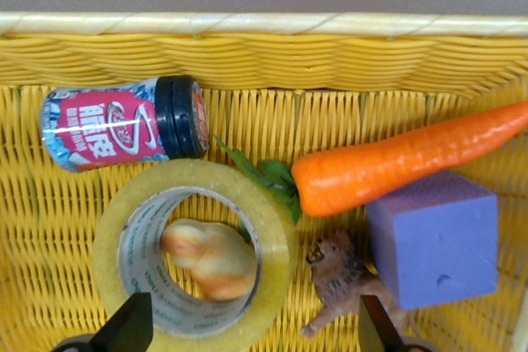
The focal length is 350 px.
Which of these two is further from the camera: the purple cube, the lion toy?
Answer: the lion toy
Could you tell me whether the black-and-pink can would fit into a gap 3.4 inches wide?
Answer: yes
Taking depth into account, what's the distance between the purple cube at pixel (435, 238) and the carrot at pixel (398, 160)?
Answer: 1.9 inches
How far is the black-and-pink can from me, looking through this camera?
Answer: 7.2 inches
